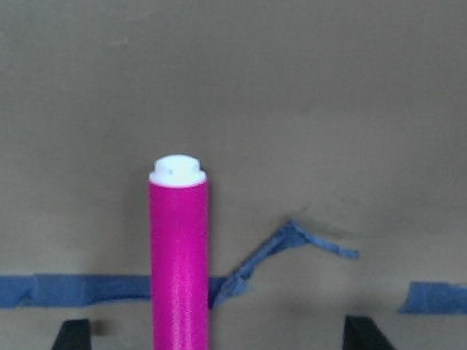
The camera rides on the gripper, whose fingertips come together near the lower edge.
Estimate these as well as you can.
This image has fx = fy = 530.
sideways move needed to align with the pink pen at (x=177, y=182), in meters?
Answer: 0.012 meters to the left
